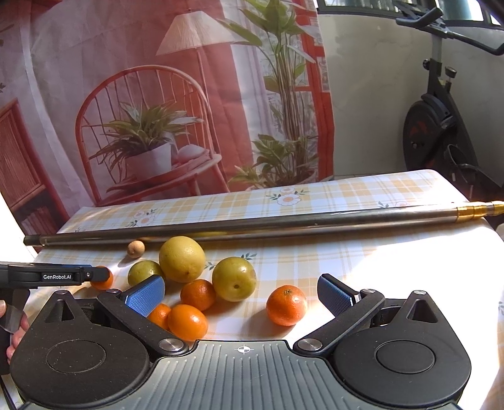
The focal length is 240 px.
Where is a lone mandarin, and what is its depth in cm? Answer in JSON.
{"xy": [286, 304], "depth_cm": 19.5}
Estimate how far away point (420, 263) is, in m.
0.213
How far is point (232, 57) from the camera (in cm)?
58.9
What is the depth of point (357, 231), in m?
0.273
